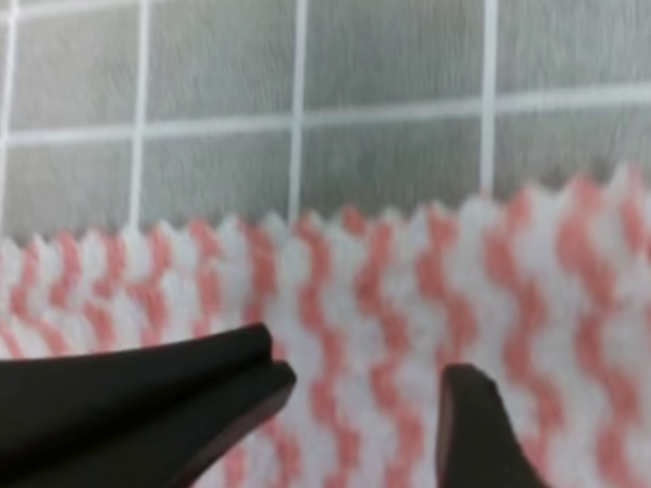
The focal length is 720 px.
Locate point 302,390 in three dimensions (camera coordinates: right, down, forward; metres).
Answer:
(-0.005, 0.036, 0.174)

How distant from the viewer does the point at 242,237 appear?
0.185 m

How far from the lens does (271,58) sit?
0.625ft

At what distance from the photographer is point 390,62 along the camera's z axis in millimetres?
179

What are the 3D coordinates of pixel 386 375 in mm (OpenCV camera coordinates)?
(14, 31, 169)

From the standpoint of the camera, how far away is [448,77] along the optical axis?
0.571ft

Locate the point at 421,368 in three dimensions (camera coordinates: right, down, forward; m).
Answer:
(0.022, 0.029, 0.166)

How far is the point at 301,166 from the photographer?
0.184 metres

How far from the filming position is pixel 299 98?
0.611ft

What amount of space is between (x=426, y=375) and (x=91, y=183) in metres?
0.109

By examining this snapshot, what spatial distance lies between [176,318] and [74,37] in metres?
0.091

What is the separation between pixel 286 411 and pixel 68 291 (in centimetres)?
7.2

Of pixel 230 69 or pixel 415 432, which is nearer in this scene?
pixel 415 432

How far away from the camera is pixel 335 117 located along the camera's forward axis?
0.182 m

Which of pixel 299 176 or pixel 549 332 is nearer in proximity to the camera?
pixel 549 332

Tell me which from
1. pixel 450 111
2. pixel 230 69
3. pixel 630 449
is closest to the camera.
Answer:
pixel 630 449

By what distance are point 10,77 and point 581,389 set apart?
0.597ft

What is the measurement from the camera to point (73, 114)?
0.210 metres

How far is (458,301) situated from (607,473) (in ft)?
0.152

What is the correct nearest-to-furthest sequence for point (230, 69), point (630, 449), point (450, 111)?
1. point (630, 449)
2. point (450, 111)
3. point (230, 69)

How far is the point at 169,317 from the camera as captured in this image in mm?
188

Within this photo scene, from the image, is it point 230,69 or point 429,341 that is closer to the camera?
point 429,341

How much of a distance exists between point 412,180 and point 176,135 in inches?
2.65
